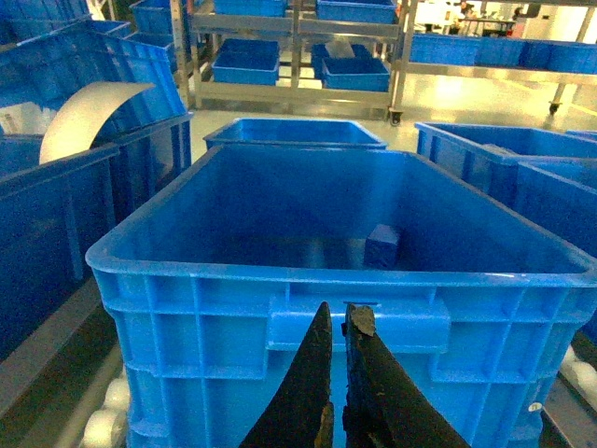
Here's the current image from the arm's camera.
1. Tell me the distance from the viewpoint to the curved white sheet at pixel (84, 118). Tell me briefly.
Maybe 51.8 centimeters.
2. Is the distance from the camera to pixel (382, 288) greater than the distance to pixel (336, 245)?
no
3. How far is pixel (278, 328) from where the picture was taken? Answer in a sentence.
It's roughly 20.9 centimeters from the lens.
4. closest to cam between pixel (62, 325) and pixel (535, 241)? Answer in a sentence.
Pixel (535, 241) is in front.
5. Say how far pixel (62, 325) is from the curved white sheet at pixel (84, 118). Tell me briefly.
Approximately 29.3 centimeters.
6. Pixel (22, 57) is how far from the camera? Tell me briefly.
Somewhere near 55.9 centimeters.
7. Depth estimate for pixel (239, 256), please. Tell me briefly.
About 57.9 centimeters.
